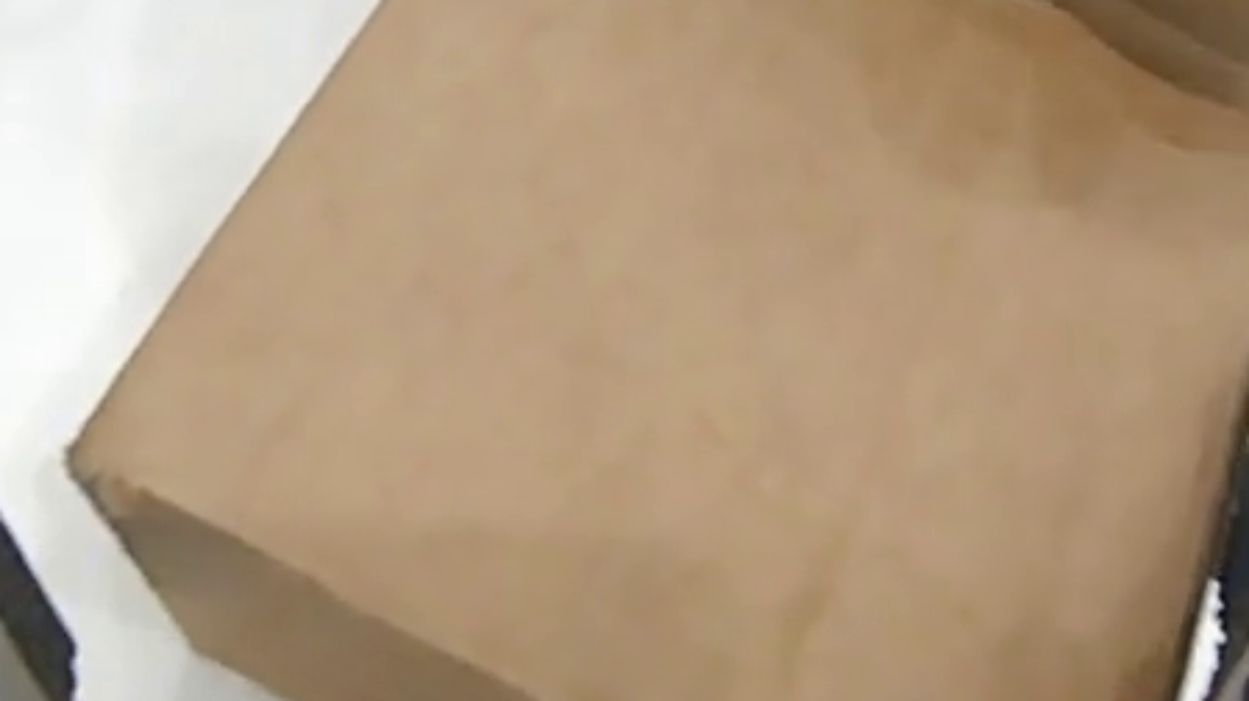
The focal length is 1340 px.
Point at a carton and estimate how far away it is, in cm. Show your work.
Location: (744, 443)
Endpoints: (339, 61), (1215, 560)
Size in pixels = √((1215 − 339)² + (560 − 61)²) = 1008 px
Physical size ≈ 8.0 cm
Distance from the camera = focal length × physical size ÷ size in pixels = 1340 × 8.0 ÷ 1008 = 10.6 cm
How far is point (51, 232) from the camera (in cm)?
17.7
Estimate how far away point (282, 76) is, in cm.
19.5
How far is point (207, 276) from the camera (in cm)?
9.8
